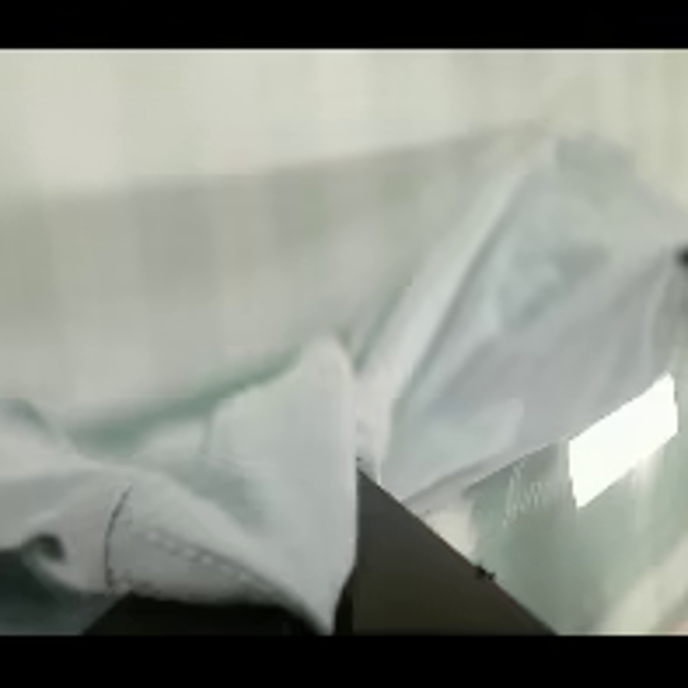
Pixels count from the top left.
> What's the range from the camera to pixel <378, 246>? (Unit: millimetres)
443 millimetres
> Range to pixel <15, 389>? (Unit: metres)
0.306 metres
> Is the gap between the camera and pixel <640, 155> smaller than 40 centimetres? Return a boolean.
False
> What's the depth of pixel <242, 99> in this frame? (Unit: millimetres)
366 millimetres
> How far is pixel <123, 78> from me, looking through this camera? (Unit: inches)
12.7 inches
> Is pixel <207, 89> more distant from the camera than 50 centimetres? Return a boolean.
False
